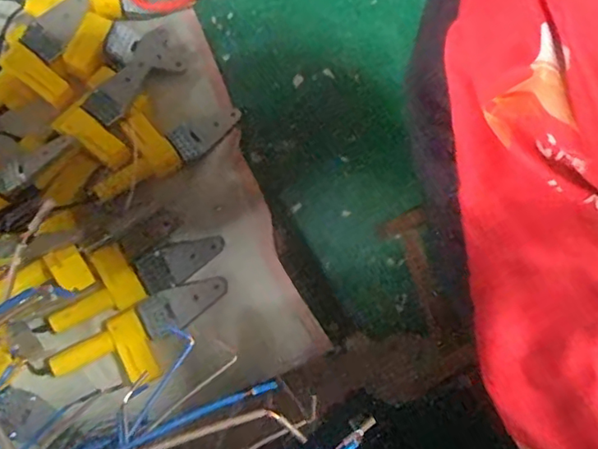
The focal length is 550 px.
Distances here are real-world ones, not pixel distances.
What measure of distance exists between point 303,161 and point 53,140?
1.327 feet

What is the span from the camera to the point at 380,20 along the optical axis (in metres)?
1.001

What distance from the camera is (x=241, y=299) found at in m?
0.878

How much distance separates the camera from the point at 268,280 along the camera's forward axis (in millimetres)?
890

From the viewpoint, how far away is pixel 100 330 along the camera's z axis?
861 millimetres

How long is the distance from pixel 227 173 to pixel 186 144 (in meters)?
0.083

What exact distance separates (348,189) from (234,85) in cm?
27.5

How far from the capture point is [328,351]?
2.736ft

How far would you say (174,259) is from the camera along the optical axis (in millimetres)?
880

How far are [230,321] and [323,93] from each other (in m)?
0.430

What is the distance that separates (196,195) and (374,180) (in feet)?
0.993

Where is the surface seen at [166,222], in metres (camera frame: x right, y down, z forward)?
(-0.213, -0.003, 0.884)

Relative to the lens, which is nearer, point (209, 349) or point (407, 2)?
point (209, 349)

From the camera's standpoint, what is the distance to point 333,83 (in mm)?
983

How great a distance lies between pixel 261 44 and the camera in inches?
39.57

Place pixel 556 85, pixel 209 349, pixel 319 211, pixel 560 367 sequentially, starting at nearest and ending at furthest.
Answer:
pixel 556 85 → pixel 560 367 → pixel 209 349 → pixel 319 211

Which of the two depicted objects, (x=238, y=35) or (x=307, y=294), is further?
(x=238, y=35)

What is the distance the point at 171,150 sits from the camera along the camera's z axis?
90.9 centimetres

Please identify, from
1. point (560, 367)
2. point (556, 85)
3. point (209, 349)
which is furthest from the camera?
point (209, 349)

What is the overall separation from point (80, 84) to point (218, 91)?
230 millimetres

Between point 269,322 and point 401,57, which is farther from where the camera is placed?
point 401,57

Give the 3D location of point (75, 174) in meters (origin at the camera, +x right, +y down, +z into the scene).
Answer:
(-0.351, -0.078, 0.864)

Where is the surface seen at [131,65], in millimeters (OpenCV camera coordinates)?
(-281, -266, 923)
